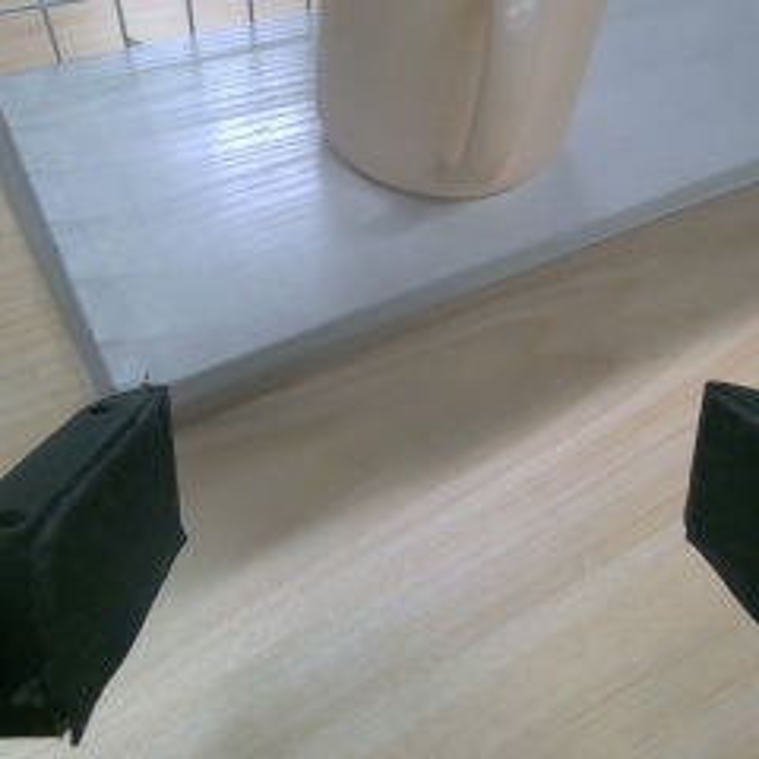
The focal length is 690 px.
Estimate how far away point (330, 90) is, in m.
0.210
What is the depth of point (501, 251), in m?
0.209
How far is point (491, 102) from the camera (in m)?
0.160
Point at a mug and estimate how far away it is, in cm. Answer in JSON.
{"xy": [453, 86], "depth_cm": 17.5}
